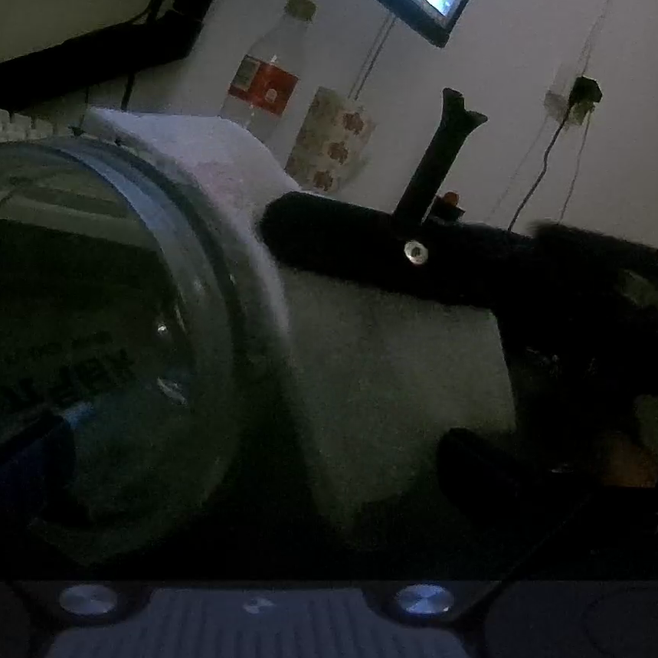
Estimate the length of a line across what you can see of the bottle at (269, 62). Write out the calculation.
True size ≈ 5.8 cm
Opposite edges: (247, 51), (299, 77)
Apparent size = √((299 - 247)² + (77 - 51)²) = 58 px
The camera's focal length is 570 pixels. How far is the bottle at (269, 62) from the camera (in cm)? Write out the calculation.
Distance = focal length · true size / apparent size = 570 · 5.8 / 58 = 57.0 cm
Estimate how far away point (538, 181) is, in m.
1.132
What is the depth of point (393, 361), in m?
0.133
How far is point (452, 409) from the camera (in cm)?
13.2
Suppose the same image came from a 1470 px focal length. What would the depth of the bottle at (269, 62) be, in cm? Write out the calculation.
Distance = focal length · true size / apparent size = 1470 · 5.8 / 58 = 147.0 cm
